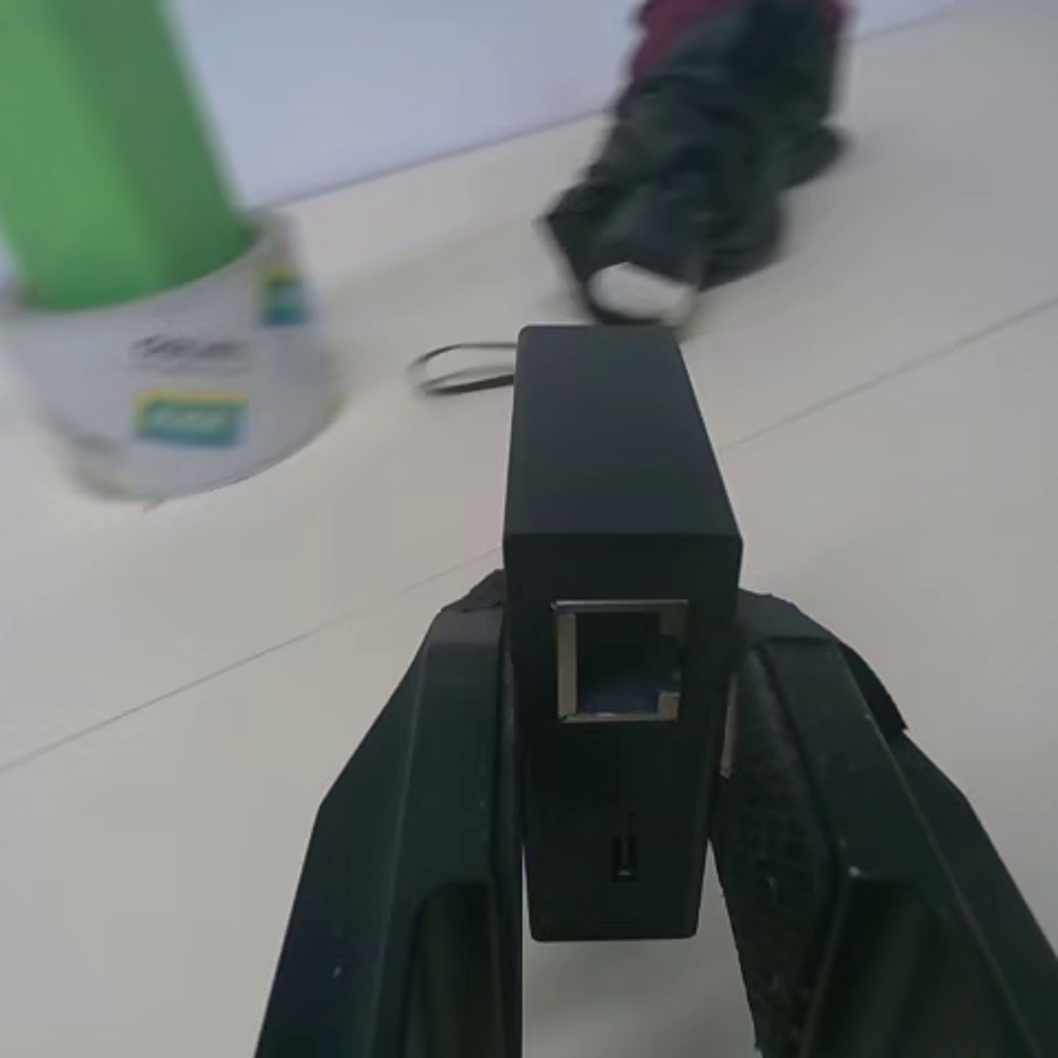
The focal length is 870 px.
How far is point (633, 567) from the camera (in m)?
0.07
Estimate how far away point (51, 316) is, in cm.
25.1
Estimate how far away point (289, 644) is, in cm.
20.7
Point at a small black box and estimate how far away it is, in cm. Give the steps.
Pixel: (622, 541)
Edges: (508, 633), (735, 633)
Size in the image = 735 - 508 = 227 px
True size ≈ 1.9 cm
Distance = focal length * true size / size in the image = 870 * 1.9 / 227 = 7.3 cm
